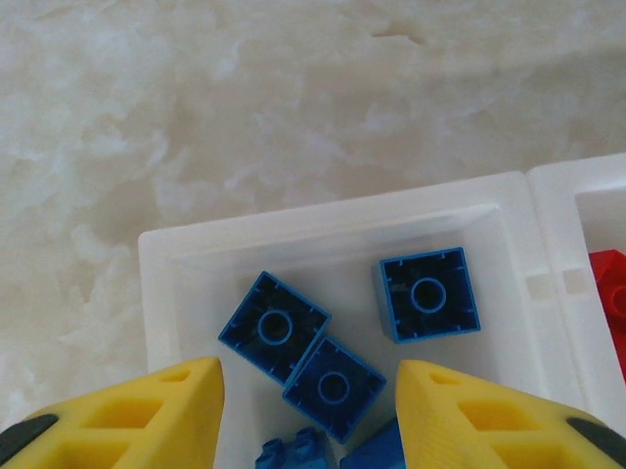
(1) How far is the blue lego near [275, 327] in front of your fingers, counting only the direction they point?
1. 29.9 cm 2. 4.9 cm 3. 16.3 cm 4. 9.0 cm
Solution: 2. 4.9 cm
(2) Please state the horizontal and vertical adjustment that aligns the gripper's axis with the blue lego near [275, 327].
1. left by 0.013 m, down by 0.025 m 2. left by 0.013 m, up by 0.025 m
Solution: 1. left by 0.013 m, down by 0.025 m
